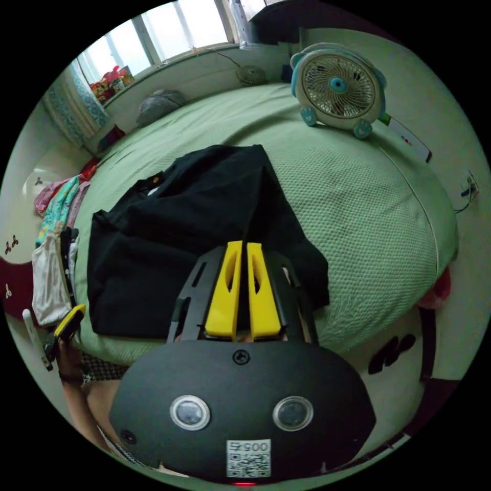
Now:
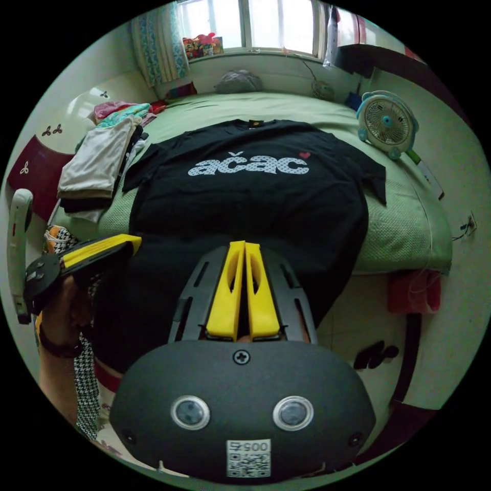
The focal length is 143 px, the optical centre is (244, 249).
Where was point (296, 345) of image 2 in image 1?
on the gripper
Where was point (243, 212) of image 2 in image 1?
hidden
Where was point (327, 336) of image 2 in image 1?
hidden
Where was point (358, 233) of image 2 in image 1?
hidden
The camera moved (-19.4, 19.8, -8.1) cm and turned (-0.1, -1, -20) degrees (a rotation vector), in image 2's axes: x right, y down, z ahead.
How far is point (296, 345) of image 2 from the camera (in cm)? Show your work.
In image 1: it moves with the camera, so can't triangulate
Depth by eye ~ 4.8 cm
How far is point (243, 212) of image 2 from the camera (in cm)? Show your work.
In image 1: hidden, so can't triangulate
Depth by eye ~ 26.4 cm
